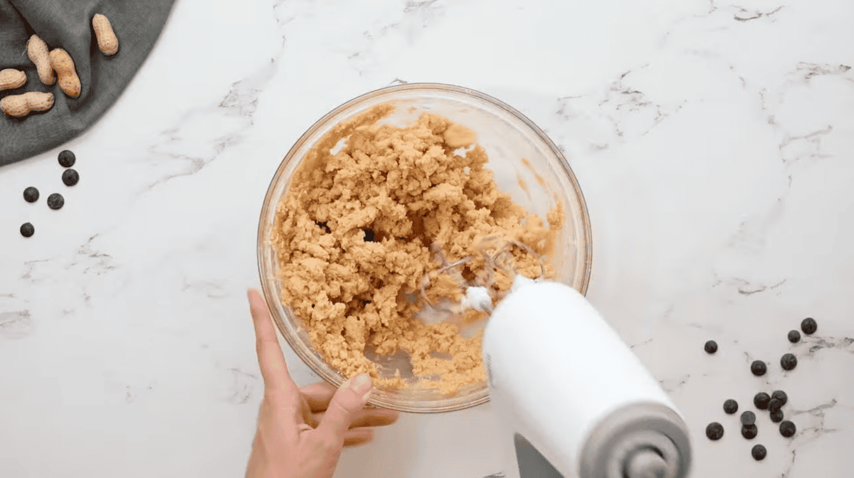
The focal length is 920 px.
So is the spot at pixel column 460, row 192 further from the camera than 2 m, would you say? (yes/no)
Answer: no
